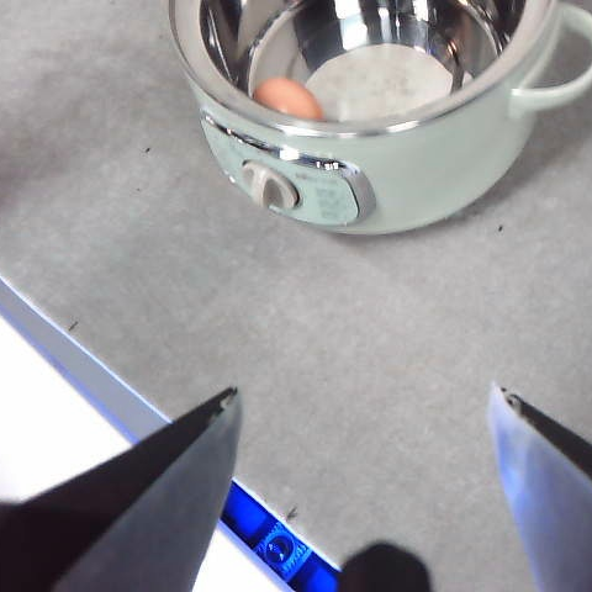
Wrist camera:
> right shift needed to reach the egg at [283, 95]?
Options: Yes | No
No
> Give the lateral move that would center the gripper on the pot handle at [576, 19].
Options: right: 11.8 cm | left: 11.8 cm
right: 11.8 cm
> What's the camera depth reading for the pot handle at [576, 19]?
Options: 32.7 cm | 15.4 cm | 7.2 cm
32.7 cm
